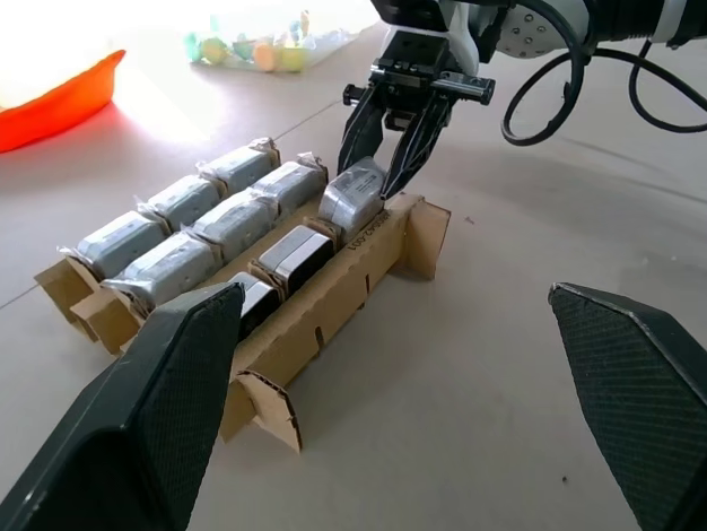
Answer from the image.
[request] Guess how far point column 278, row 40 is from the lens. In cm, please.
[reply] Roughly 53.1 cm.
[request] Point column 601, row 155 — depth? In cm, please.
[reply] Roughly 37.5 cm.
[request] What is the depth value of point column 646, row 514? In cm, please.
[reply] Roughly 6.8 cm.
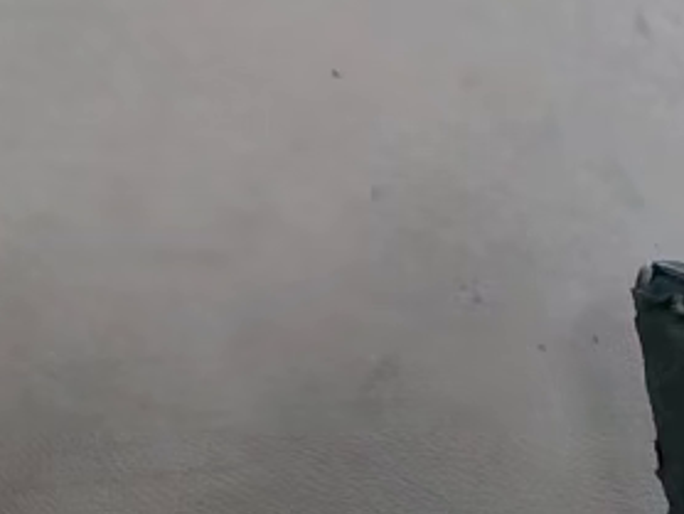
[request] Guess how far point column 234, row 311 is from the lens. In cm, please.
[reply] Roughly 11.1 cm.
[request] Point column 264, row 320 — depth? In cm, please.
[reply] Roughly 11.1 cm.
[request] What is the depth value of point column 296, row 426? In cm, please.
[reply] Roughly 10.4 cm.
